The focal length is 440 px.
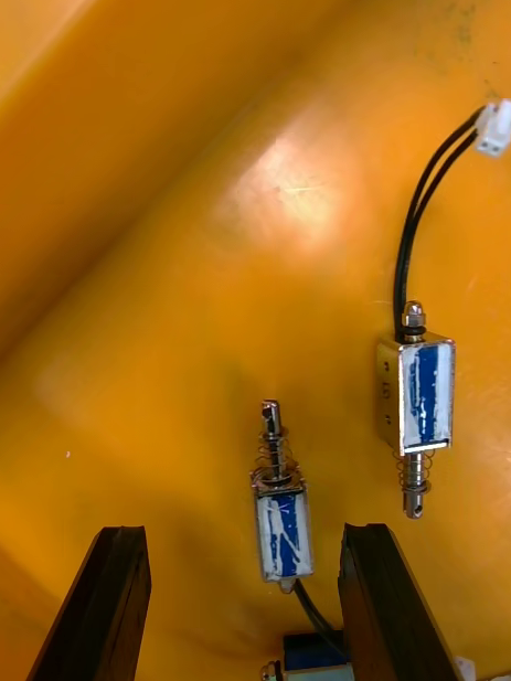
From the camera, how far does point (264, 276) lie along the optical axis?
12.4cm

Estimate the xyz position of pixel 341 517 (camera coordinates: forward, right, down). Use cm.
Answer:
(13.7, 2.7, 5.5)

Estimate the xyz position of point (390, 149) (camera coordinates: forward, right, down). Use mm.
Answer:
(117, 36, -52)

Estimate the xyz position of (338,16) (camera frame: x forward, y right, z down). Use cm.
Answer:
(11.0, 2.1, -8.4)

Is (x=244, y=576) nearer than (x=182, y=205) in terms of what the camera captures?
No

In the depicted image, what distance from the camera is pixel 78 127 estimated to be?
73mm

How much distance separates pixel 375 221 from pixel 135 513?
116mm

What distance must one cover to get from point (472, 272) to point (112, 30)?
0.105m

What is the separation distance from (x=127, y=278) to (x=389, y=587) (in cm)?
10.0

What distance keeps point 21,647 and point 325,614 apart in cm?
9.5

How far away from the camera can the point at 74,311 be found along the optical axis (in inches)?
5.05

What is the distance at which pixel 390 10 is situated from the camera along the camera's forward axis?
111mm

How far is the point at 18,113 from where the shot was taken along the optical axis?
0.197 feet

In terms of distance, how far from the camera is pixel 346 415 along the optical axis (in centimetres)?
13.1

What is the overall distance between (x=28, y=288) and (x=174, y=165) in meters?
0.049

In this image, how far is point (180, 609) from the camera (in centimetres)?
14.6

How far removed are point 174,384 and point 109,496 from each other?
0.044 meters

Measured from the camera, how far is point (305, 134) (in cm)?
11.7

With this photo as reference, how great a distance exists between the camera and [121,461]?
0.137 metres

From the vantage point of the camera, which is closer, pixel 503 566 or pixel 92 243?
pixel 92 243
